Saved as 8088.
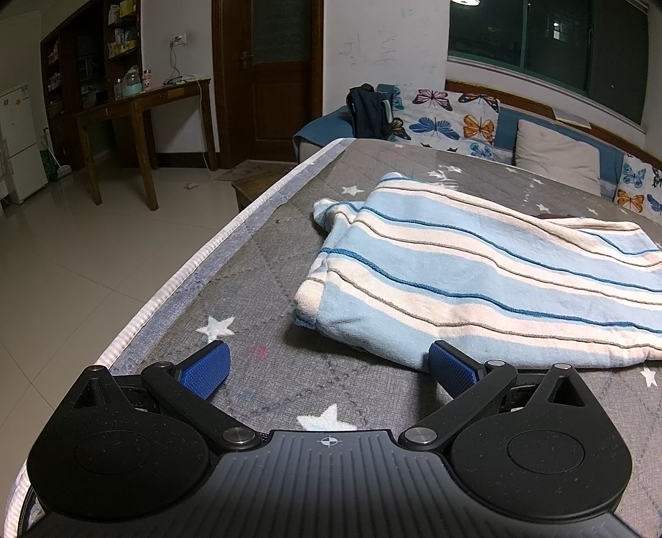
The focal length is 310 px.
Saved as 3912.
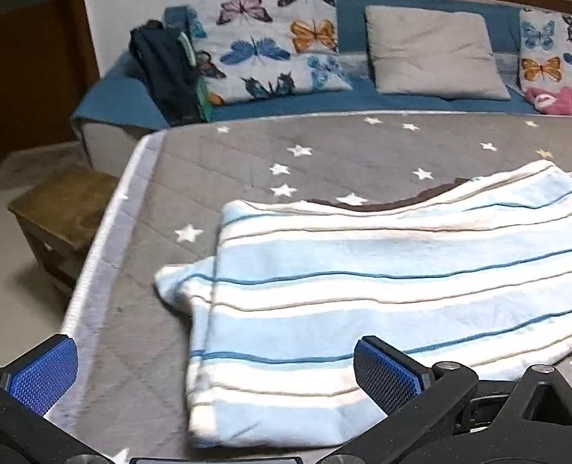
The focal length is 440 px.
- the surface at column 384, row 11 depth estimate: 173.0 cm
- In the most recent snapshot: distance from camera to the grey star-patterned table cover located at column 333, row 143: 53.5 cm
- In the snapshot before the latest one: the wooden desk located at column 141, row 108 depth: 142.2 cm
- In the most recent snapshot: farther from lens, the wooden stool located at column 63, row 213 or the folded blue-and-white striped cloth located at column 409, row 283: The wooden stool
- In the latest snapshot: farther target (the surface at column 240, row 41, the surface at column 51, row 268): The surface at column 240, row 41
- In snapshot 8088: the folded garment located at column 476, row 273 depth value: 18.8 cm
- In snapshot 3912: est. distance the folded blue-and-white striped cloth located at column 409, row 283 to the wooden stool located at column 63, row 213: 86.9 cm
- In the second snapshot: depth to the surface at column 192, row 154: 52.3 cm
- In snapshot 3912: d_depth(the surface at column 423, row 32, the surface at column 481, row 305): 143.7 cm
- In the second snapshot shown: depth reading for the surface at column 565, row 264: 30.8 cm
